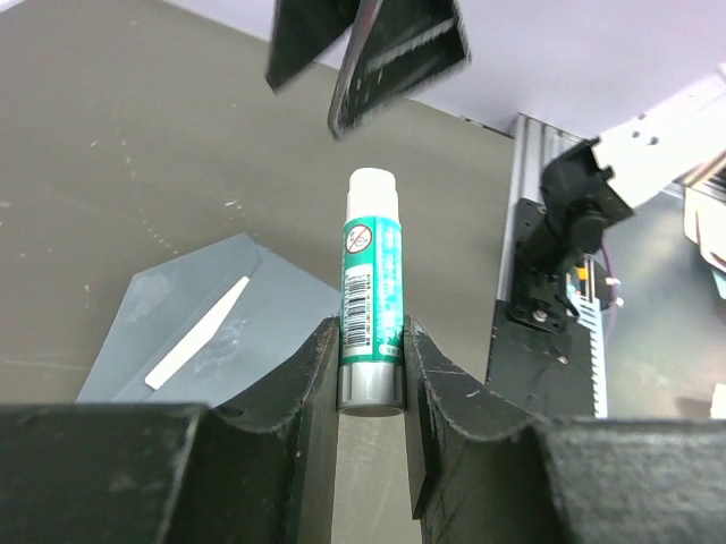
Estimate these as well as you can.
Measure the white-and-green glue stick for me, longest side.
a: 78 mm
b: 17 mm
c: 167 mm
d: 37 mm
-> a
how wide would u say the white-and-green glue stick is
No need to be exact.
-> 18 mm
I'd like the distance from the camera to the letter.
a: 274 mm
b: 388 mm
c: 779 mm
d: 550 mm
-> b
